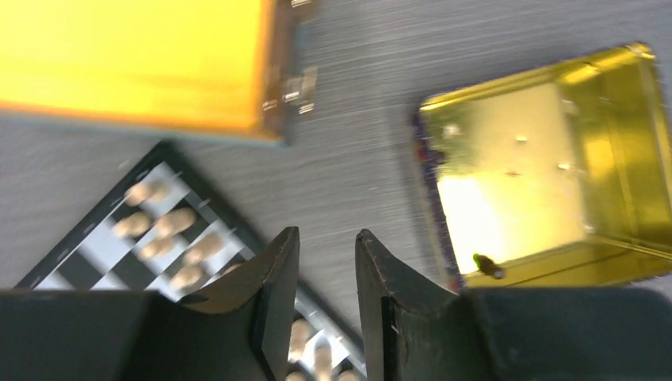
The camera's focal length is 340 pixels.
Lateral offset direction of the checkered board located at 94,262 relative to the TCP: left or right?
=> left
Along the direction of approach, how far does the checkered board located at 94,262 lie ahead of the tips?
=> 5.6 cm
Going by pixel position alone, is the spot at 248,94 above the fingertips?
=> yes
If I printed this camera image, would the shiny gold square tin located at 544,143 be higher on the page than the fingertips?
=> yes
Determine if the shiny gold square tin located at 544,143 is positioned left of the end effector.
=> no
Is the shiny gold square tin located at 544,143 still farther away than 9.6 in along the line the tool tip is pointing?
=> no
